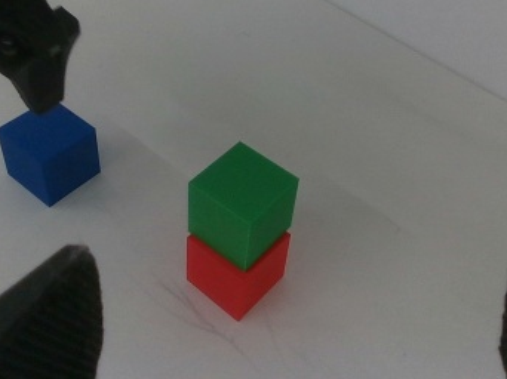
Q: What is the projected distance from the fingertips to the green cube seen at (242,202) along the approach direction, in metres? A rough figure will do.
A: 0.26
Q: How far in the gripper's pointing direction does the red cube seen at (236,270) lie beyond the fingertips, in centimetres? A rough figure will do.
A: 27
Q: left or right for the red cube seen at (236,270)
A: left
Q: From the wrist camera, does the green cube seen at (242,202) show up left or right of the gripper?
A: left
